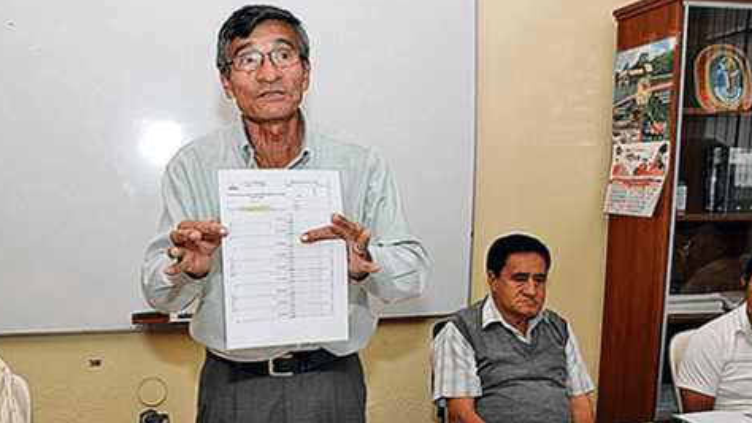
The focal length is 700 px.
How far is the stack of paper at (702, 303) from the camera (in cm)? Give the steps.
Opposite edges: (666, 304), (738, 304)
Real size ≈ 29.0 cm
Size in pixels = 738 - 666 = 72 px
Distance = focal length × real size / size in pixels = 700 × 29.0 / 72 = 281.9 cm
